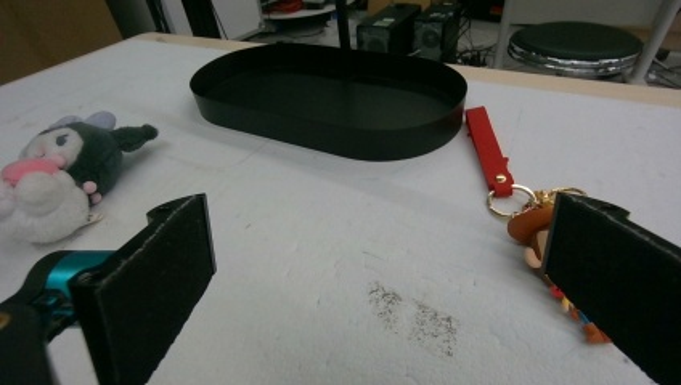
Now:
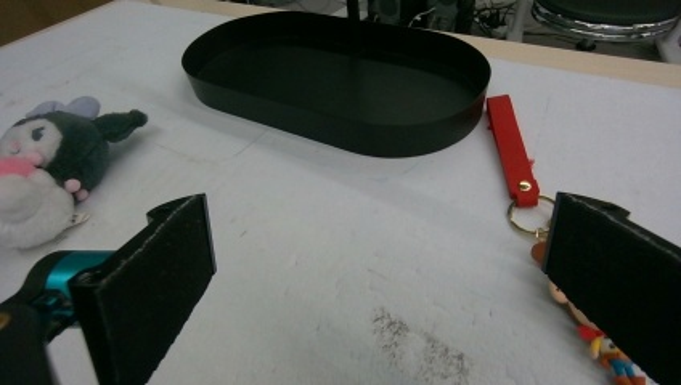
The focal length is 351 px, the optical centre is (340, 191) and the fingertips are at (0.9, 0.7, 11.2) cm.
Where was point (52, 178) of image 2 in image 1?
[72, 179]
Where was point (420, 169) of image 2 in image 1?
[407, 169]
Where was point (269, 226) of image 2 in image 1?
[271, 220]
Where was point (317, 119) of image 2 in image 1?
[314, 128]
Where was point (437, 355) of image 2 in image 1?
[428, 318]
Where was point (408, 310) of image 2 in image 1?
[400, 283]
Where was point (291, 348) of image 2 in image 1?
[294, 319]
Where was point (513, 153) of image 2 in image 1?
[490, 153]
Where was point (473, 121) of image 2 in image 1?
[453, 129]
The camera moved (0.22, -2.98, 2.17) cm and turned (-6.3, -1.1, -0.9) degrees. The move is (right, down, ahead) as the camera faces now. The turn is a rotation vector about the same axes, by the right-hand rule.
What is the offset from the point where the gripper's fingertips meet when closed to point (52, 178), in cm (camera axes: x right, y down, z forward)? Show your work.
Match in image 1: (72, 179)
Lens distortion: small
Without the rotation = (72, 179) rotated by (6.3, 1.1, 0.9) degrees = (80, 136)
Disparity in y = 136 − 178 = -42 px
Pixels from centre = 136 − 191 = -55 px
Depth = (focal length × move down − pixels from centre × move ahead) / disparity = (351 × (-2.98) − (-55) × 2.17) / (-42) = (-1045.98 − (-119.35)) / (-42) = -926.63 / (-42) = 22.1 cm
Right of the camera ≈ -18.4 cm
Down from the camera ≈ -0.8 cm
From the fingertips = (right, down, depth) − fingertips = (-18.4, -0.8, 22.1) − (0.9, 0.7, 11.2) = (-19.3, -1.5, 10.9) cm
Would the fingertips close on that exact spot? no
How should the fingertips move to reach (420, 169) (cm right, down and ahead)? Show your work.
Match in image 1: (407, 169)
Lens distortion: small
Without the rotation = (407, 169) rotated by (6.3, 1.1, 0.9) degrees = (416, 131)
Disparity in y = 131 − 169 = -38 px
Pixels from centre = 131 − 191 = -60 px
Depth = (focal length × move down − pixels from centre × move ahead) / disparity = (351 × (-2.98) − (-60) × 2.17) / (-38) = (-1045.98 − (-130.2)) / (-38) = -915.78 / (-38) = 24.1 cm
Right of the camera = (x − centre x) × depth / focal length = (420 − 340) × 24.1 / 351 = 5.5 cm
Down from the camera = (y − centre y) × depth / focal length = (169 − 191) × 24.1 / 351 = -1.5 cm
From the fingertips = (right, down, depth) − fingertips = (5.5, -1.5, 24.1) − (0.9, 0.7, 11.2) = (4.6, -2.2, 12.9) cm
Would the fingertips close on that exact spot? no
